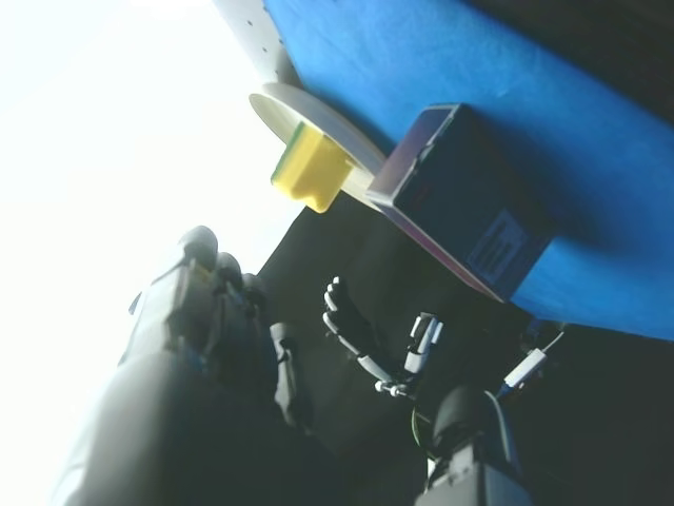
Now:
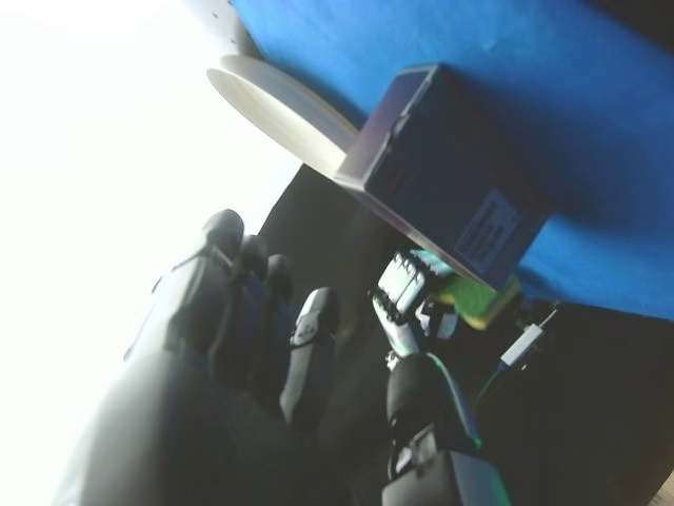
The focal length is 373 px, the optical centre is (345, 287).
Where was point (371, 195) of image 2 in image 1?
[397, 209]
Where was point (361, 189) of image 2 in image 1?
[389, 204]
